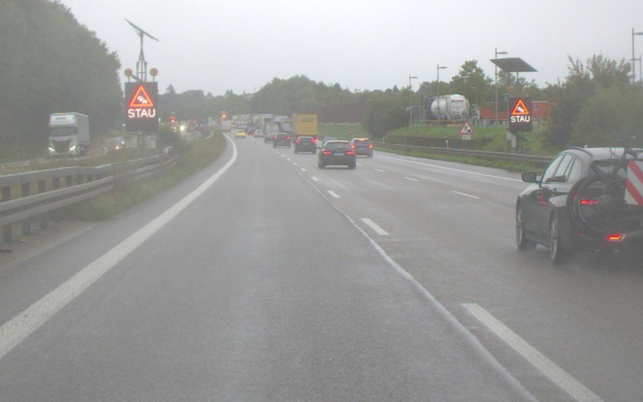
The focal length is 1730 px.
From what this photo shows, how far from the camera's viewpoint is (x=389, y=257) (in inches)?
883

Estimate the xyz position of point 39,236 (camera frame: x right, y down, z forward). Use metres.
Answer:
(-4.37, 0.54, 26.74)

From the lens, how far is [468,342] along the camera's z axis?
13.2 metres

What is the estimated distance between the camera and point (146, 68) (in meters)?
71.9

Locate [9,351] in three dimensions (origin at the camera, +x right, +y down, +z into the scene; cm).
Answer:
(-225, 108, 1243)

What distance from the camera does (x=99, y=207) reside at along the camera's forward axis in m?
32.4

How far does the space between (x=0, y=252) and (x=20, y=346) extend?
33.4 feet

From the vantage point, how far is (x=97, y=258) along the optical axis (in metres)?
22.1

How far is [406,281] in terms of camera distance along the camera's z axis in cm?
1889

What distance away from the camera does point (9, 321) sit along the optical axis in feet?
47.4

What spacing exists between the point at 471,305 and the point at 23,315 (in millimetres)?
4201

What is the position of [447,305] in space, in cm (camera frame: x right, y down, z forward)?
(118, 97, 1625)

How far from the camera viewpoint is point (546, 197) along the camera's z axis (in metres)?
18.9

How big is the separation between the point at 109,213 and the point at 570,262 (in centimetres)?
1484

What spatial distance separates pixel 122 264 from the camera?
20992mm
